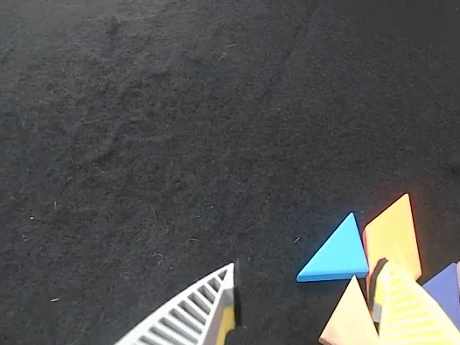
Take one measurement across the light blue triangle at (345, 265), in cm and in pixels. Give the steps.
Real size ≈ 2.3 cm
Opposite edges: (322, 245), (361, 278)
Apparent size = √((361 - 322)² + (278 - 245)²) = 51 px
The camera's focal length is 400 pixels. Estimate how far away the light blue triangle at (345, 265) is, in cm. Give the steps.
Distance = focal length · real size / apparent size = 400 · 2.3 / 51 = 18.0 cm
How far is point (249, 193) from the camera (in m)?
0.21
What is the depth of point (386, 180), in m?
0.23
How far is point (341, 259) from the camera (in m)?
0.19
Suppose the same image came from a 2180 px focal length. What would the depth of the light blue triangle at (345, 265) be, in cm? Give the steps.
Distance = focal length · real size / apparent size = 2180 · 2.3 / 51 = 98.3 cm
